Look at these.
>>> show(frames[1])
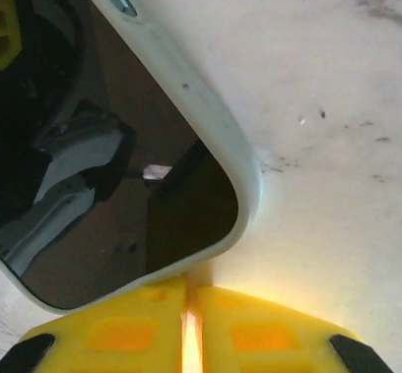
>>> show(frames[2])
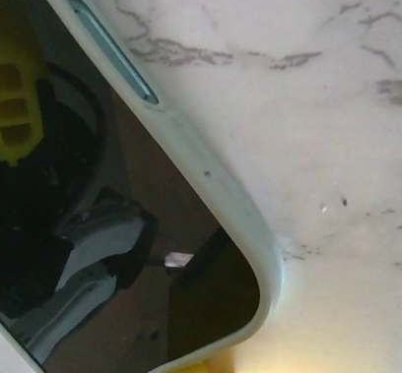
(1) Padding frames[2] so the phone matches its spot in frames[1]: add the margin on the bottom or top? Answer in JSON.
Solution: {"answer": "bottom"}
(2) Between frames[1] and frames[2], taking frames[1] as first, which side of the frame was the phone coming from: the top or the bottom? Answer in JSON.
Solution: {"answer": "the top"}
